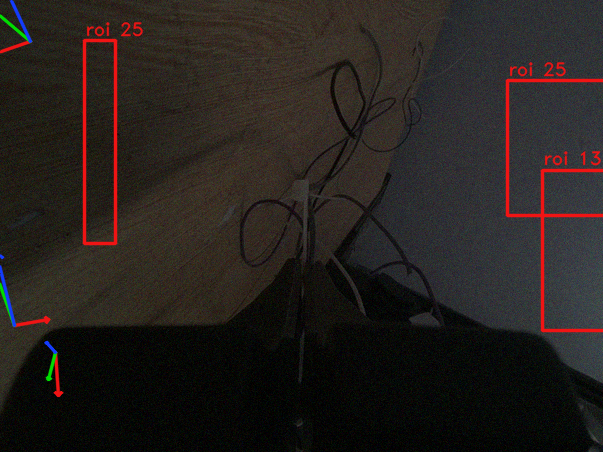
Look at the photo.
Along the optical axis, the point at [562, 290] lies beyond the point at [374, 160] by 0.206 meters.
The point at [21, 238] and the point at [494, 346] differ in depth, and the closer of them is the point at [494, 346].
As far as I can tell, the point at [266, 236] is 0.263 meters from the camera.
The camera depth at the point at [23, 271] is 0.099 meters.
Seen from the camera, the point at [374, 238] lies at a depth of 0.879 meters.
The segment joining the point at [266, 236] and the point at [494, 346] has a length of 0.234 meters.
